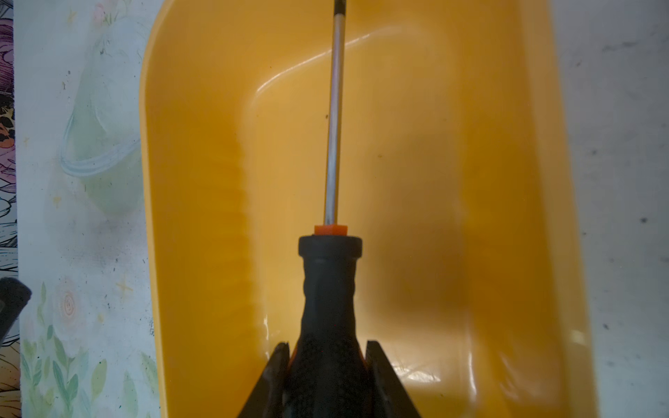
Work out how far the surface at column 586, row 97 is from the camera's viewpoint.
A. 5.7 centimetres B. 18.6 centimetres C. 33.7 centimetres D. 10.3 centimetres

D.

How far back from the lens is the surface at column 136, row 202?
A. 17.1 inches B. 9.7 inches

B.

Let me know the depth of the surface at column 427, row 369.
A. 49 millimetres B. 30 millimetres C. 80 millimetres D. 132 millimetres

D.

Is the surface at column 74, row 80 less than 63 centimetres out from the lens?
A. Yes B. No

A.

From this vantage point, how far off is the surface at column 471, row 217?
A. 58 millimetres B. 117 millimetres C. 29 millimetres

B.

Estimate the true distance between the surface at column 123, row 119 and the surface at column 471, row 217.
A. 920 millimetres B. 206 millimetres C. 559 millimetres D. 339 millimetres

D.

